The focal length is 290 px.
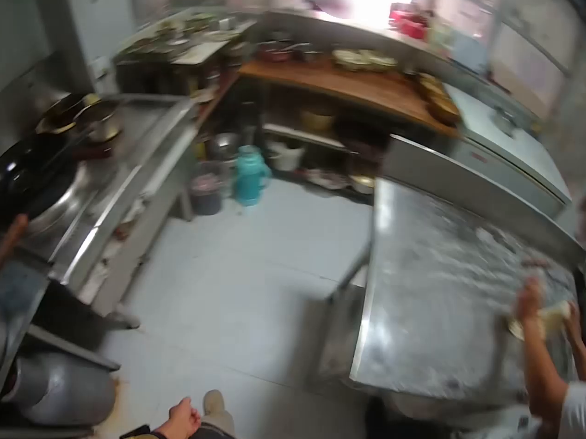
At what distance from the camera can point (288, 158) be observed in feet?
5.606

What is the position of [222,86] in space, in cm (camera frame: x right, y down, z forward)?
(-40.2, -85.6, 163.4)

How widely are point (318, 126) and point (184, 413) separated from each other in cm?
155.8

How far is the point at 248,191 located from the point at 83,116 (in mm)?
1003

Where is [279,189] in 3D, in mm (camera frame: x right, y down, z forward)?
(-86, -192, 1804)

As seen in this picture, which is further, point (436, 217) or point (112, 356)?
point (112, 356)

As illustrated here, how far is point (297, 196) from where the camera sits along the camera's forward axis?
6.035 feet

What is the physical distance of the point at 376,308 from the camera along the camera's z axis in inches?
23.76

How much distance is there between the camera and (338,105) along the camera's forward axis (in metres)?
1.525

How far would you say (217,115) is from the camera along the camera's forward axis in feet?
5.924

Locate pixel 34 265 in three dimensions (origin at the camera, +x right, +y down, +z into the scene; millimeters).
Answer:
(-680, 113, 518)

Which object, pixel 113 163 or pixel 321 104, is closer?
pixel 113 163

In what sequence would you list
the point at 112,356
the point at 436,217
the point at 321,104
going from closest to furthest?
the point at 436,217
the point at 112,356
the point at 321,104

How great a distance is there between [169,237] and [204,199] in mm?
299

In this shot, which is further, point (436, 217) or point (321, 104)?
point (321, 104)

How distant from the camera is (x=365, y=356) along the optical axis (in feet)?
1.742

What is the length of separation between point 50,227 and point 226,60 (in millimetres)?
1547

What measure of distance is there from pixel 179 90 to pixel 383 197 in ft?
3.294

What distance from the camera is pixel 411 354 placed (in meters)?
0.542

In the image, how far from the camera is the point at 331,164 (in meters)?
1.770

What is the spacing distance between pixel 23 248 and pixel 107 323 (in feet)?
2.229

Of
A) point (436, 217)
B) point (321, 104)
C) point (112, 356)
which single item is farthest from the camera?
point (321, 104)

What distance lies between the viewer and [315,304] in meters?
1.306
